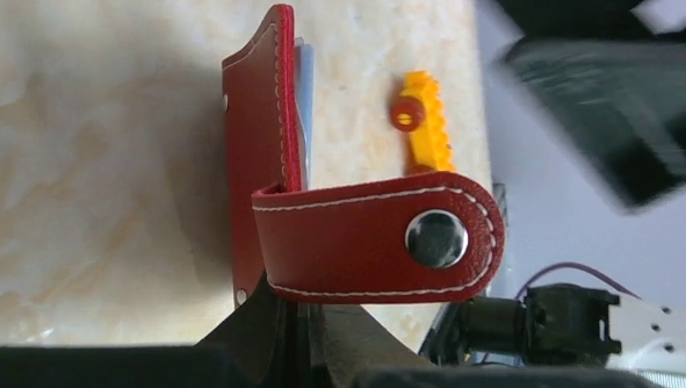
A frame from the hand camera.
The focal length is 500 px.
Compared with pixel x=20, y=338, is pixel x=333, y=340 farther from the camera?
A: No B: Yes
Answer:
A
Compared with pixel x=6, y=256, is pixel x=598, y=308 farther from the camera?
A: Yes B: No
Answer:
A
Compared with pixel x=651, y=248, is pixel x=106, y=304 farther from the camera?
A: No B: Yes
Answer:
A
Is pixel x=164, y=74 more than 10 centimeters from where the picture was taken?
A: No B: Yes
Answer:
B
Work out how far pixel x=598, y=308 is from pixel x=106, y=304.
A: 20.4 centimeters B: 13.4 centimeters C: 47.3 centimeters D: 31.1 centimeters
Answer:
C
